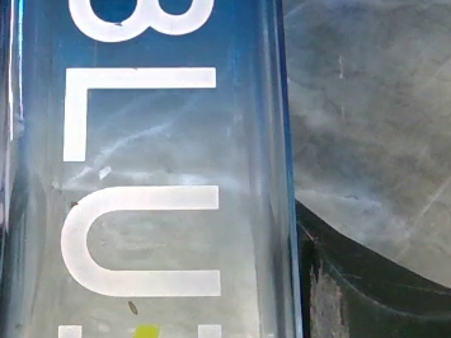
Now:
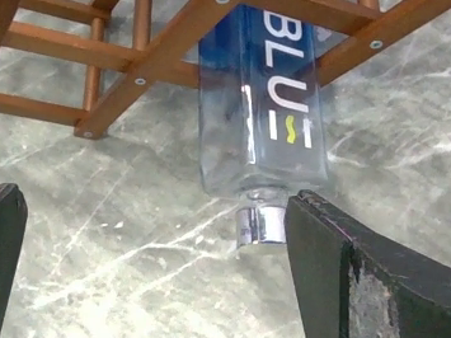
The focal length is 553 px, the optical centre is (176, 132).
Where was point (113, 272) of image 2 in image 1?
hidden
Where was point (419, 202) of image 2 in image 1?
out of view
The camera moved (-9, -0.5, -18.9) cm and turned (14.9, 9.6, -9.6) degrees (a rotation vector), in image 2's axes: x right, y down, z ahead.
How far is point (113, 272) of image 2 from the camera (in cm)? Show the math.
Same point in image 1: hidden, so can't triangulate
Depth by eye ≈ 42.2 cm
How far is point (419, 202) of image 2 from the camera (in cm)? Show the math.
Same point in image 1: out of view, so can't triangulate
Depth by eye ≈ 36.8 cm
